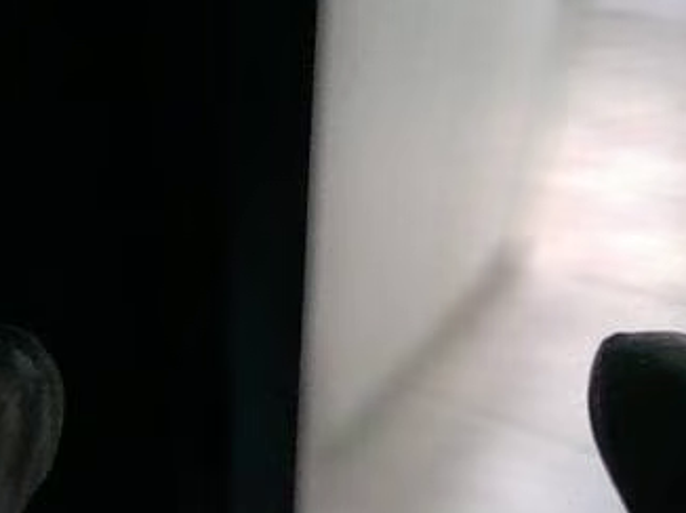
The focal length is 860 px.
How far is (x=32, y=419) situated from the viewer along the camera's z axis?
9.1 cm

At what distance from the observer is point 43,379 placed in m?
0.09

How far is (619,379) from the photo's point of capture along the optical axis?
0.327ft

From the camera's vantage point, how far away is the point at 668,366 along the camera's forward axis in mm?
91
